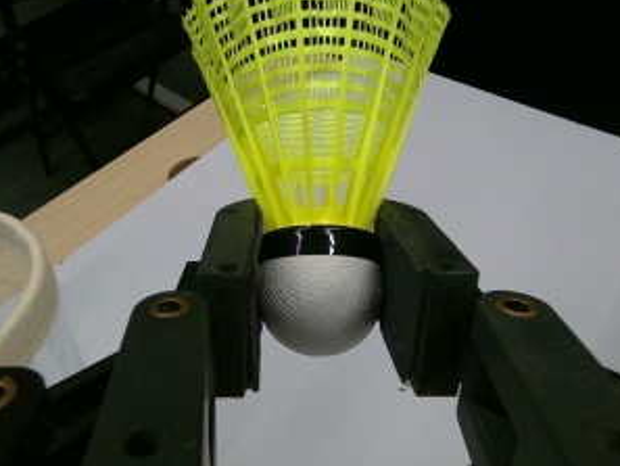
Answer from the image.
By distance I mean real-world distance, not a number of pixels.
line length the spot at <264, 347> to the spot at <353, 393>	65 millimeters
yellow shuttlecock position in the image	<322, 145>
